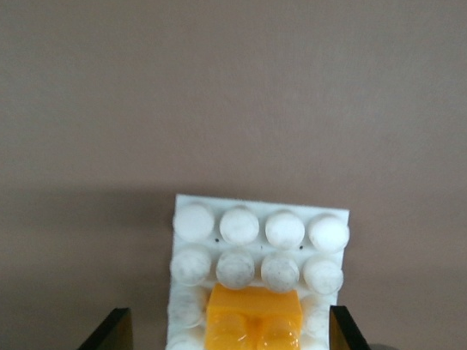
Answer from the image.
(1) How far in the gripper's pointing direction does the yellow block near (x=252, y=324) lie beyond the fingertips?
A. 22.2cm
B. 2.8cm
C. 11.2cm
D. 5.6cm
Solution: B
(2) What lateral correction lines the TCP up with the yellow block near (x=252, y=324)?
Solution: right 1.0cm
(3) Given the wrist camera frame, should the end effector be moved up or down to point directly at the yellow block near (x=252, y=324)?
A. up
B. down
Solution: B
